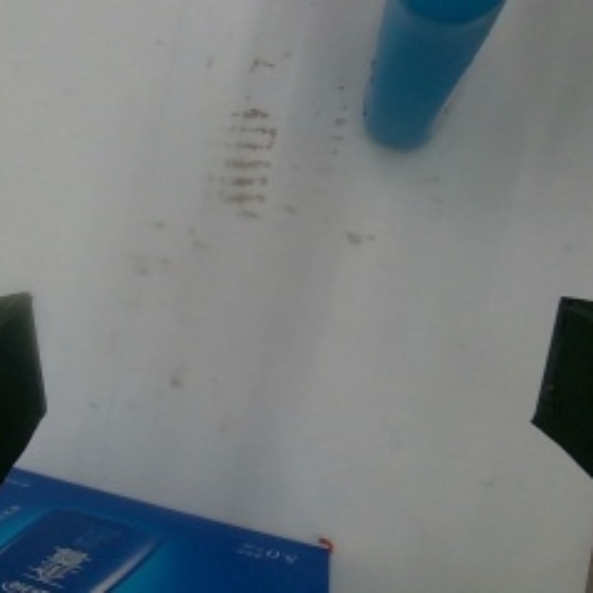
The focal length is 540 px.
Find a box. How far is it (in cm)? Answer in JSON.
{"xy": [70, 537], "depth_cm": 27.2}
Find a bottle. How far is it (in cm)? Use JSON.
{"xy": [433, 30], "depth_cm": 20.2}
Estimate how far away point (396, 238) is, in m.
0.325
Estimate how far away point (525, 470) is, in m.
0.305
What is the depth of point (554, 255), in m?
0.310
